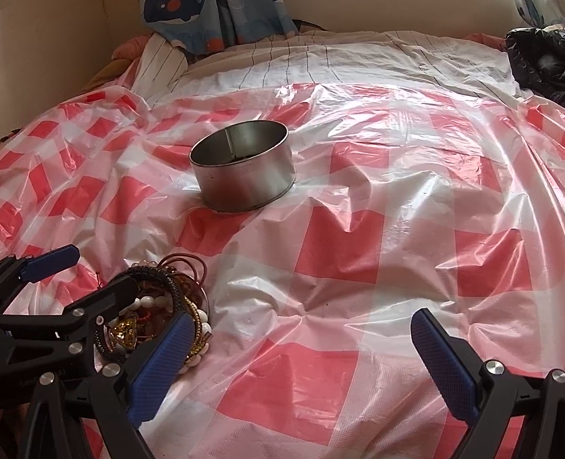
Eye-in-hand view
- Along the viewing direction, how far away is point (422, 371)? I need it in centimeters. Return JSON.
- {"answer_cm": 10.1}
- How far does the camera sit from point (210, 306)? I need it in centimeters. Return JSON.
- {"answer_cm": 16.6}
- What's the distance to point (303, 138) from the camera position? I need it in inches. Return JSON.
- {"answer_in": 11.8}
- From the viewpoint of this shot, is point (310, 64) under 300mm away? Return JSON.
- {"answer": false}
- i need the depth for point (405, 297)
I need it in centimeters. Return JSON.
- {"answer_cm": 14.7}
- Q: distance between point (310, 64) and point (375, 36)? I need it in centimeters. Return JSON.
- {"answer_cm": 33.2}
